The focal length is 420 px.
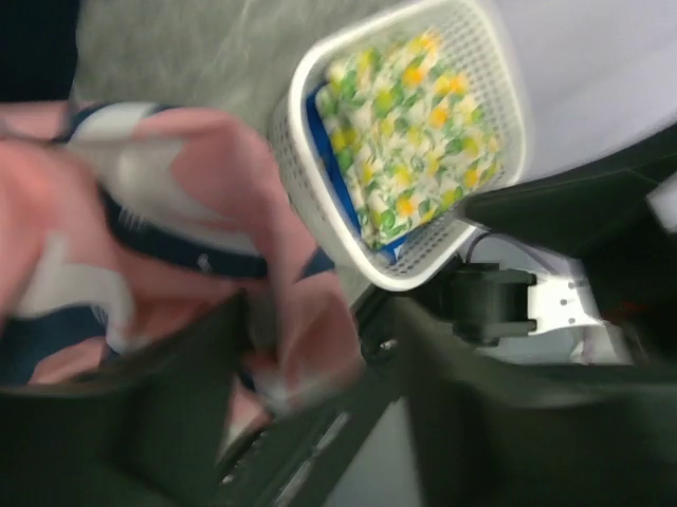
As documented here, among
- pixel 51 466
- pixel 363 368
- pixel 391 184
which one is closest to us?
pixel 51 466

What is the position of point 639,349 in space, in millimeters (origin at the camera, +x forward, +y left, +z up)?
(187, -138, -43)

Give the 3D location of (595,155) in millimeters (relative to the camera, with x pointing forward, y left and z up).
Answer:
(562, -354, 138)

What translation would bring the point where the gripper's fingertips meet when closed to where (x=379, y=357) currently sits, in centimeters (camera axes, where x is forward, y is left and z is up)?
(34.0, -5.6, -10.2)

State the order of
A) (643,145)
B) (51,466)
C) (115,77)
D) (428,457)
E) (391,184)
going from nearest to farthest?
(51,466), (428,457), (643,145), (115,77), (391,184)

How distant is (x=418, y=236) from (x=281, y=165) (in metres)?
0.181

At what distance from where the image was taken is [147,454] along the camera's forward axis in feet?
0.235

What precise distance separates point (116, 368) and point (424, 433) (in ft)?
0.223

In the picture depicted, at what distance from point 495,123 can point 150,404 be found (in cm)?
58.5

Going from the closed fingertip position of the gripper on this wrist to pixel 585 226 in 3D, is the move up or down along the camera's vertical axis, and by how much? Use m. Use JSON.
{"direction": "up", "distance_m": 0.033}

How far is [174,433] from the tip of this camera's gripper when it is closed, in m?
0.074

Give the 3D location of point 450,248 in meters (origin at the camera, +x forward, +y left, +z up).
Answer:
(0.448, -0.122, 0.008)

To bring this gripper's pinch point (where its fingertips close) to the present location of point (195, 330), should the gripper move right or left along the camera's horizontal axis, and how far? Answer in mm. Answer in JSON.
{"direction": "left", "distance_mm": 31}

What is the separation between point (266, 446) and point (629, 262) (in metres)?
0.347

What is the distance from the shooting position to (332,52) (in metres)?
0.358

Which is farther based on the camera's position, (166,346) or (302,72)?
(302,72)

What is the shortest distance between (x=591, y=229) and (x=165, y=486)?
21.8cm

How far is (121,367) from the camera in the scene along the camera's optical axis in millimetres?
83

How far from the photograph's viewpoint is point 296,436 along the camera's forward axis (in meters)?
0.424

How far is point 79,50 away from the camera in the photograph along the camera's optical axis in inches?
12.45

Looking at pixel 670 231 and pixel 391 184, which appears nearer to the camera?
pixel 670 231

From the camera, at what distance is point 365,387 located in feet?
1.577

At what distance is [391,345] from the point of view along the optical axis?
0.498 meters

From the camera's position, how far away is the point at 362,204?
42.4 cm

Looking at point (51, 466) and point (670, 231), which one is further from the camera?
point (670, 231)

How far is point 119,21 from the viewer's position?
0.334 m

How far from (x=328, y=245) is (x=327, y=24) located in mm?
256
